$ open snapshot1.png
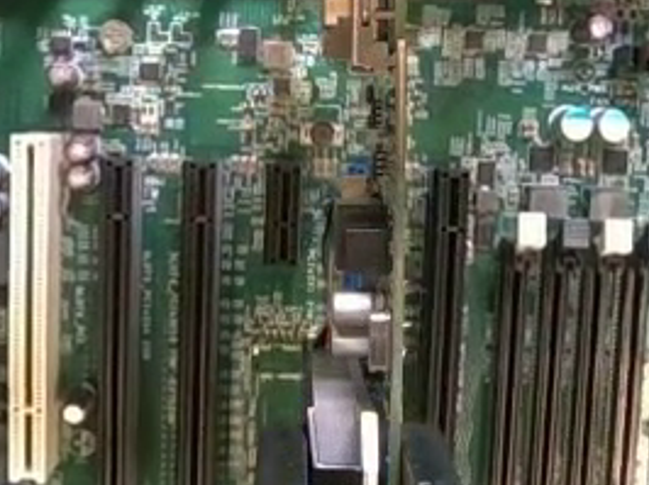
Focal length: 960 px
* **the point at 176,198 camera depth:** 0.241 metres.
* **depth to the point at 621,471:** 0.251 metres.
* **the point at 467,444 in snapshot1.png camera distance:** 0.252 metres.
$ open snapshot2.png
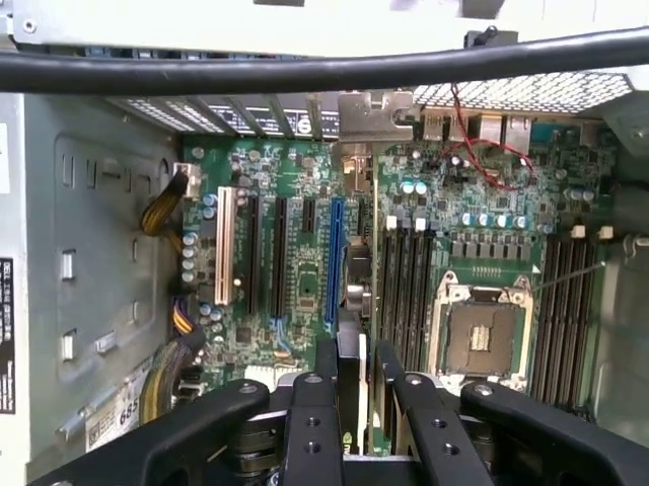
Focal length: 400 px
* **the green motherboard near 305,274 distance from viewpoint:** 0.303 metres.
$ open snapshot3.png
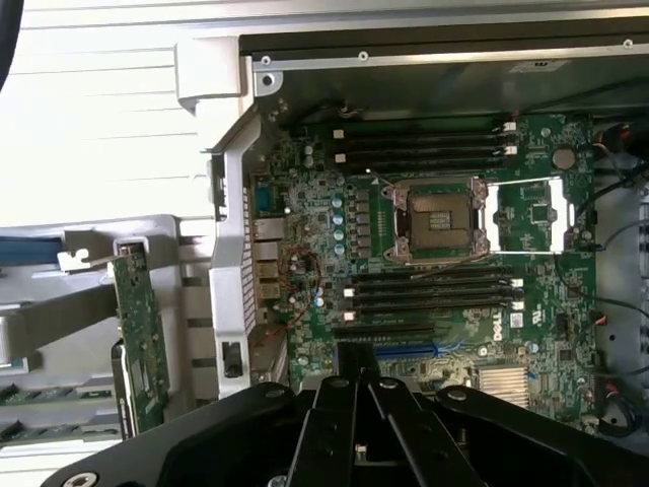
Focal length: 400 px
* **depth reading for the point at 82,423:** 0.368 metres.
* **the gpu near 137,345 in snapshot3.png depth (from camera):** 0.314 metres.
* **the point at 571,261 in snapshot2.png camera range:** 0.300 metres.
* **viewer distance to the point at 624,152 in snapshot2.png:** 0.287 metres.
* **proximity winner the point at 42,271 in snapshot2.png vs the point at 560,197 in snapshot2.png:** The point at 42,271 in snapshot2.png.
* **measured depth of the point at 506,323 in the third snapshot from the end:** 0.244 metres.
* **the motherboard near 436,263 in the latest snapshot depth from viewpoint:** 0.356 metres.
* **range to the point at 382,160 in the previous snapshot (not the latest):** 0.295 metres.
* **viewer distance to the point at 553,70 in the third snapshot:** 0.252 metres.
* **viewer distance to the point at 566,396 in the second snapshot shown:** 0.308 metres.
